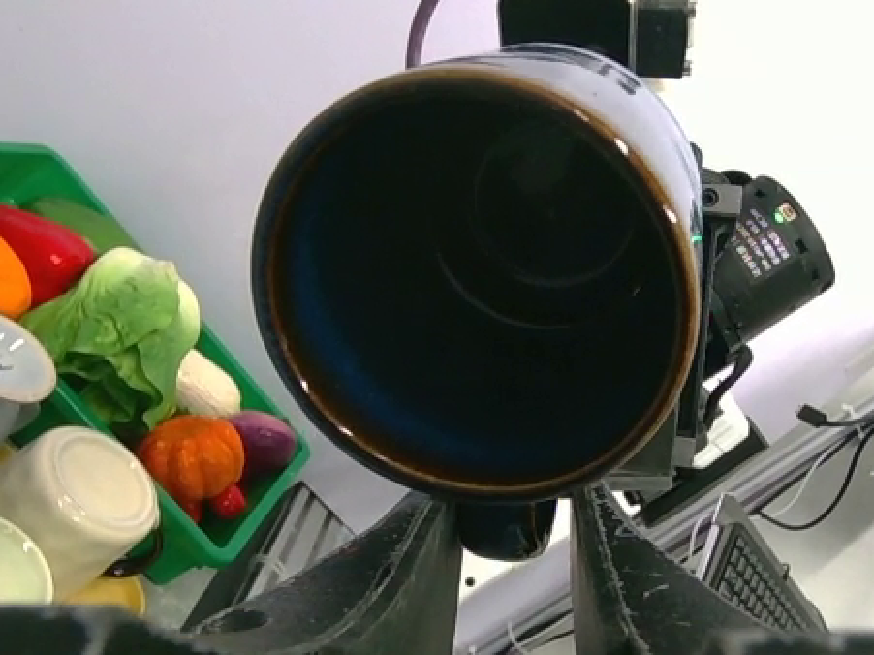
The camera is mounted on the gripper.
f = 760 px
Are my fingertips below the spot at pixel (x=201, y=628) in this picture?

no

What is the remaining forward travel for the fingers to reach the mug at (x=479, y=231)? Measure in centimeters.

2.7

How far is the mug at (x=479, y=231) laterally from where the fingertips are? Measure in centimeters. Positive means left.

0.7

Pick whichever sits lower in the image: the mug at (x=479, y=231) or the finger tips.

the finger tips

